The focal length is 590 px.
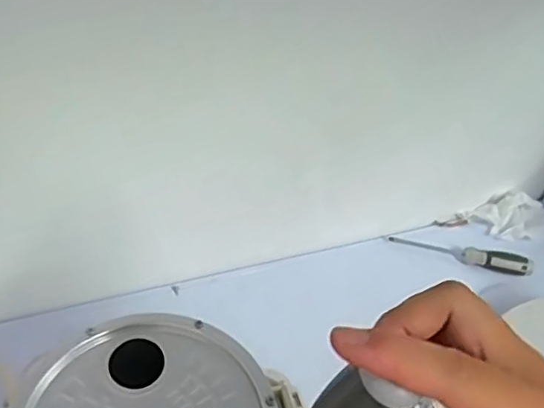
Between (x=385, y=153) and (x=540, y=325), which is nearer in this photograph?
(x=540, y=325)

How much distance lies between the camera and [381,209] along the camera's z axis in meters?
0.881

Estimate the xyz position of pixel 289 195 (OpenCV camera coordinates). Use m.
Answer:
(0.026, -0.012, 0.862)

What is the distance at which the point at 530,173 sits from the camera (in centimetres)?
87.7

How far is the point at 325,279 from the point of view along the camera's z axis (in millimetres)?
848

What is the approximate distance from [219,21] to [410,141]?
315mm

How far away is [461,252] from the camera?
2.643ft

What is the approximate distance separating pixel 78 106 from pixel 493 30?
554 mm

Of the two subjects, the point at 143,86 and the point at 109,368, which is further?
the point at 143,86

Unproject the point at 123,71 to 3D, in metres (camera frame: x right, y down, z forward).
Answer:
(-0.200, -0.179, 0.791)

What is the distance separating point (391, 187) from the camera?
0.867m

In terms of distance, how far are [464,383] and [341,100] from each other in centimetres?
65.2

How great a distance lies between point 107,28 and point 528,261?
2.095ft

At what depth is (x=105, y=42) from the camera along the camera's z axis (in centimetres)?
77.3

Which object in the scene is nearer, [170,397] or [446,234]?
[170,397]

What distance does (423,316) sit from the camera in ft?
0.813

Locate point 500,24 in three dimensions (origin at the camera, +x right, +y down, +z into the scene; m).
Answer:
(0.292, -0.229, 0.765)

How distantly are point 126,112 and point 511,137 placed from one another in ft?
1.811

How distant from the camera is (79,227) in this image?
83.6 centimetres

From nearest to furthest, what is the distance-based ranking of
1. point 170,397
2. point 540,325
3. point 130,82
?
point 170,397, point 540,325, point 130,82

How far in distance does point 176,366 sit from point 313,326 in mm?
409

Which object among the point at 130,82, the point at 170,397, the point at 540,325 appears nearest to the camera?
the point at 170,397

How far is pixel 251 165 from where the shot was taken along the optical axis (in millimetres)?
866
